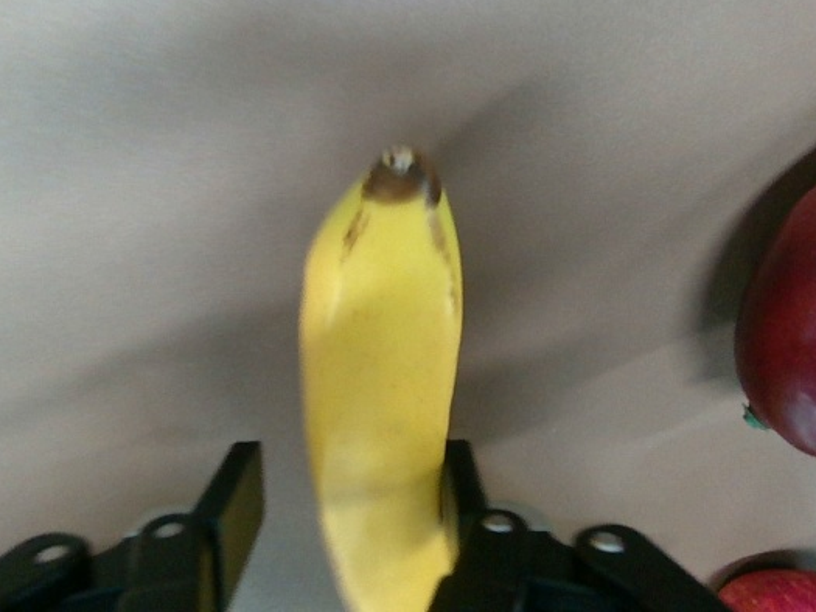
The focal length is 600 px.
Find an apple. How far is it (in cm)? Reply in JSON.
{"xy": [809, 333], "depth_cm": 13.6}
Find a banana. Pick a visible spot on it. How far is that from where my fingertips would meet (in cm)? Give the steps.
Where the fingertips would meet: pixel (352, 473), depth ≈ 16.4 cm
Banana: pixel (380, 316), depth ≈ 12.3 cm
Forward = object depth - fingertip depth = 12.3 - 16.4 = -4.1 cm
Right of the fingertips ≈ 0.8 cm
Down from the fingertips ≈ -4.8 cm
Distance = sqrt(forward^2 + right^2 + down^2) = sqrt((-4.1)^2 + 0.8^2 + (-4.8)^2) = 6.4 cm
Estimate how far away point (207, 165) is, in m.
0.149
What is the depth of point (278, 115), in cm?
14.6
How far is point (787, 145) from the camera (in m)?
0.158
